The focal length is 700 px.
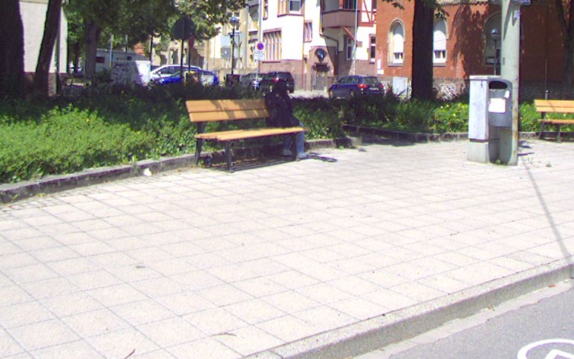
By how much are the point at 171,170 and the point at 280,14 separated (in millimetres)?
54154

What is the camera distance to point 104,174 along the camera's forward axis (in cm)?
755

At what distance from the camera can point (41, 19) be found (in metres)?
28.1

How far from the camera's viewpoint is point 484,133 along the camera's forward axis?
11.2 m

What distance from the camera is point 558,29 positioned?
36.1 meters

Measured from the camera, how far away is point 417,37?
20.0m

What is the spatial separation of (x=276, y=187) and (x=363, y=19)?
160ft

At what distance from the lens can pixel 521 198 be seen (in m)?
8.19

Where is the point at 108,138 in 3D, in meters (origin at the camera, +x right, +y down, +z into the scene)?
(-2.10, -0.46, 8.07)

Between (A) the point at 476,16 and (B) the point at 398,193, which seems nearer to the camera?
(B) the point at 398,193

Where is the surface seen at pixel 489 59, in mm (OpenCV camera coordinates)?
(10391, -5989, 36310)

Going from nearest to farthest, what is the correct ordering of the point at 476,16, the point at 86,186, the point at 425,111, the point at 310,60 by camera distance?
the point at 86,186
the point at 425,111
the point at 476,16
the point at 310,60

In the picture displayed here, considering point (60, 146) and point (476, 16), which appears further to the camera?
point (476, 16)

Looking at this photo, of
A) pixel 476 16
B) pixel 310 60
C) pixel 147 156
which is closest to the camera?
pixel 147 156

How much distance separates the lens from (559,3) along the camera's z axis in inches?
1288

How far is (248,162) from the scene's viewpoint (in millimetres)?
9379

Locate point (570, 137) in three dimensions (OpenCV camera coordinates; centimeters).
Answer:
(602, -90, 1536)

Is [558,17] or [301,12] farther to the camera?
[301,12]

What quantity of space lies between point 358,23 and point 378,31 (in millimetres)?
10212

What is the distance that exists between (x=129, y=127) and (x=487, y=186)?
449 centimetres

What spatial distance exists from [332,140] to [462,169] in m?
2.45

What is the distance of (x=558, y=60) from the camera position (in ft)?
119

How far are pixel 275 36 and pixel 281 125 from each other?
5367 centimetres
